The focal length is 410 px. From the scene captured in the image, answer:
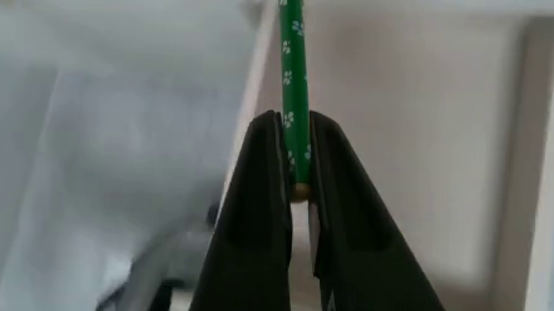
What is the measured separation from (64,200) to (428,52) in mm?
1034

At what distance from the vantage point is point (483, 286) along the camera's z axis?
54.8 cm

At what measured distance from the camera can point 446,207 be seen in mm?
569

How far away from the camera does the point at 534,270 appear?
41.8 cm

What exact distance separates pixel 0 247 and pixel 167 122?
0.629m

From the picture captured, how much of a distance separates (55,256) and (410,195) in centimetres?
102.1

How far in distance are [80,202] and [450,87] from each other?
3.262ft

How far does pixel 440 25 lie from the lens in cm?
59.5

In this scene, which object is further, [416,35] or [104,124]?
[104,124]

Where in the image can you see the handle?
(290, 24)

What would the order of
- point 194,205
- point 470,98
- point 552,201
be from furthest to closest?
point 194,205 > point 470,98 > point 552,201

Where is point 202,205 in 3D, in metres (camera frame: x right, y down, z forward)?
(-0.186, 0.122, 1.038)

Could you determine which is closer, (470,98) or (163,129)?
(470,98)

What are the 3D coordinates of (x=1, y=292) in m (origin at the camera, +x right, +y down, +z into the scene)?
(-0.816, 0.407, 1.219)

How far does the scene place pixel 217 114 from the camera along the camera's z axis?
106.1cm

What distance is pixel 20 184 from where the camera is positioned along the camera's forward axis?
3.920 feet

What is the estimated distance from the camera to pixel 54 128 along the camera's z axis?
1186mm

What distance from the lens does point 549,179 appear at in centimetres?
42.2
